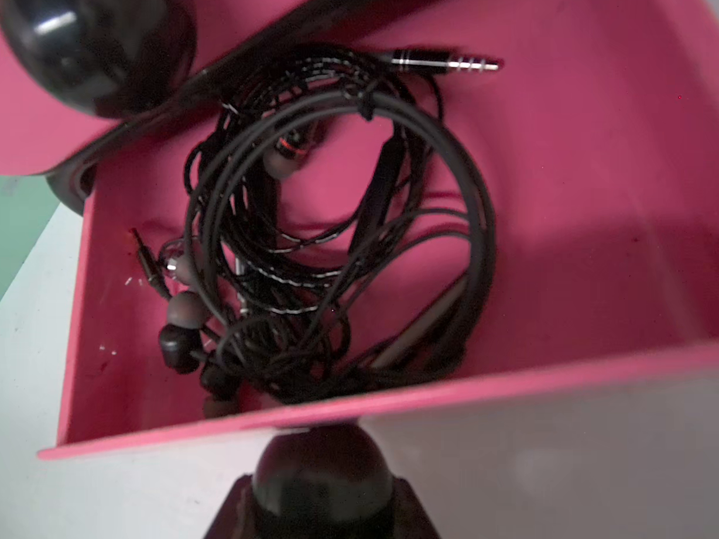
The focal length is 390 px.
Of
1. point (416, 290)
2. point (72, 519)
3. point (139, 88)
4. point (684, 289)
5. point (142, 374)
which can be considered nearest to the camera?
point (139, 88)

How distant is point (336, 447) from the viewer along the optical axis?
8.4 centimetres

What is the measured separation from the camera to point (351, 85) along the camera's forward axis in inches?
4.20

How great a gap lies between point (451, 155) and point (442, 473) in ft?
0.25

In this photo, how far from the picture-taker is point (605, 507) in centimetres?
9.3

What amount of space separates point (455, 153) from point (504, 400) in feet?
0.19

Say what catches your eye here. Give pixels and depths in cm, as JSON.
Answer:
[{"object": "knob", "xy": [322, 527], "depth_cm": 7.6}]

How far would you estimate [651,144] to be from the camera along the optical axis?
8.6 centimetres

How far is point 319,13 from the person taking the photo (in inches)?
3.23

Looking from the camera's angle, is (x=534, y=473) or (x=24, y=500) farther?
(x=24, y=500)

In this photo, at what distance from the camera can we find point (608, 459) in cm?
9.5

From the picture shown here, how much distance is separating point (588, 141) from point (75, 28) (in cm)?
10.1

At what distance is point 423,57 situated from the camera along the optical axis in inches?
4.38

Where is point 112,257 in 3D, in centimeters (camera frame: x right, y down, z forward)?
(-8.9, -0.4, 13.2)

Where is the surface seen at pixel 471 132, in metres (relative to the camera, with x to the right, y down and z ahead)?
(0.028, -0.033, 0.107)

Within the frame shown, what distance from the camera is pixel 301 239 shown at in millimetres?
126

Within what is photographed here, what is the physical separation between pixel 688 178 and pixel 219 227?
0.359ft

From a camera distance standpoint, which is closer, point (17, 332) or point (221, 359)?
point (221, 359)
